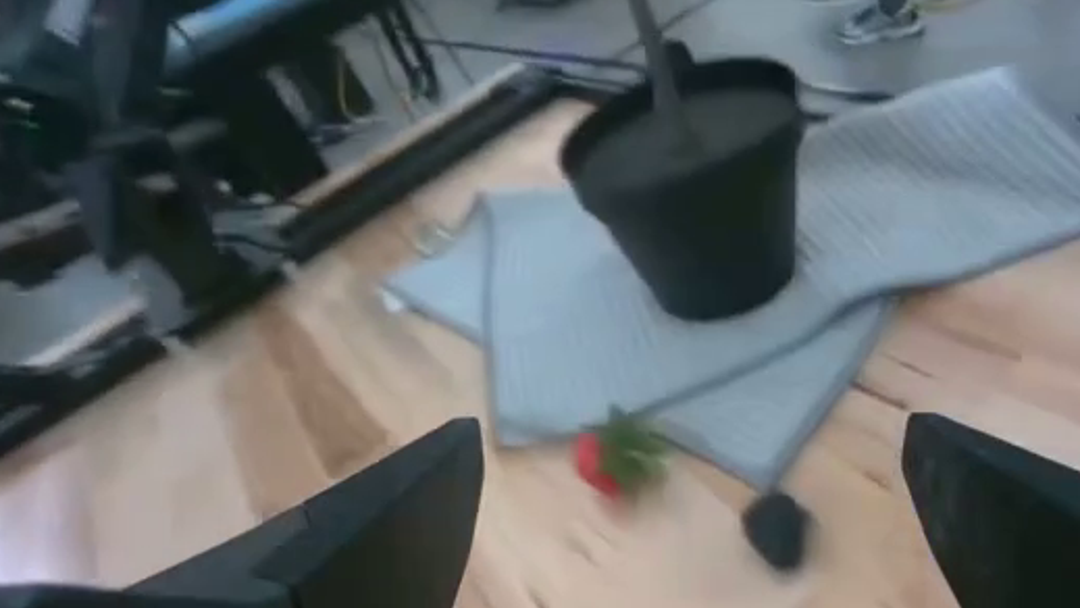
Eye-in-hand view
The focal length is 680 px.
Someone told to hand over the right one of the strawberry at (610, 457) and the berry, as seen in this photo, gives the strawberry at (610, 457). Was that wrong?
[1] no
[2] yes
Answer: [2] yes
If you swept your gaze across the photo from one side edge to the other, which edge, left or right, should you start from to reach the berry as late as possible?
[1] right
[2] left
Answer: [2] left
